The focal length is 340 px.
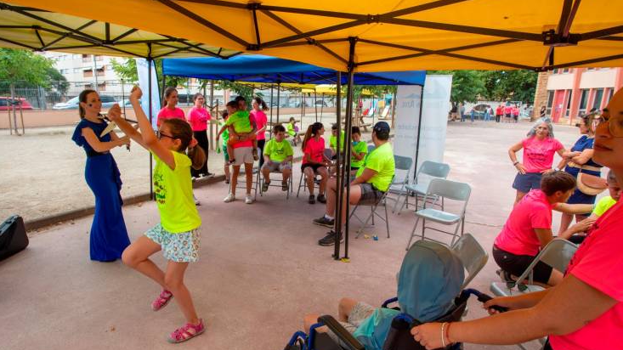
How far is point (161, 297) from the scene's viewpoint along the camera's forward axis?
2.97 meters

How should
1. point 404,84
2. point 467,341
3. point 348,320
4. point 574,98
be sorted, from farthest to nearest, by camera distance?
point 574,98
point 404,84
point 348,320
point 467,341

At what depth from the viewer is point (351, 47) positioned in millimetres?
3255

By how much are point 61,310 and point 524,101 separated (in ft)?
170

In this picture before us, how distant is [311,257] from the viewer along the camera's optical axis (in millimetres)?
4142

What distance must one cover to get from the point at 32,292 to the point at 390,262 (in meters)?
3.67

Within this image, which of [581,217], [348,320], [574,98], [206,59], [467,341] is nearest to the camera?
[467,341]

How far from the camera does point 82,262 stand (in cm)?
376

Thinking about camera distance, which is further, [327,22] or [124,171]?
[124,171]

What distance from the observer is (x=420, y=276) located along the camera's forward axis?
1.48 meters

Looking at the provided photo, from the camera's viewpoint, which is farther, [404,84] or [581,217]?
[404,84]

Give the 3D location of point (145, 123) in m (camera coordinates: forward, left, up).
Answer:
(2.17, 1.06, 0.33)

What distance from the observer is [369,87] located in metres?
16.7

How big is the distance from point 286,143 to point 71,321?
4.71 m

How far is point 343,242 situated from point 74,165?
7710 millimetres

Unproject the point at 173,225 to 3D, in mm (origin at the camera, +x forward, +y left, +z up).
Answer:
(2456, 995, -365)

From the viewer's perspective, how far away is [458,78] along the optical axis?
27.3 metres

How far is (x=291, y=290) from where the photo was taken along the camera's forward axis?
3.40m

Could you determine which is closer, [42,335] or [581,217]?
[42,335]

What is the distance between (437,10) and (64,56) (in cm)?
6023

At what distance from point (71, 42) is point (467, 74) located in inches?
1113

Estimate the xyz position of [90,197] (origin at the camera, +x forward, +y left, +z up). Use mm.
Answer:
(5886, 3829, -390)

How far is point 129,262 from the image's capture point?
249 cm
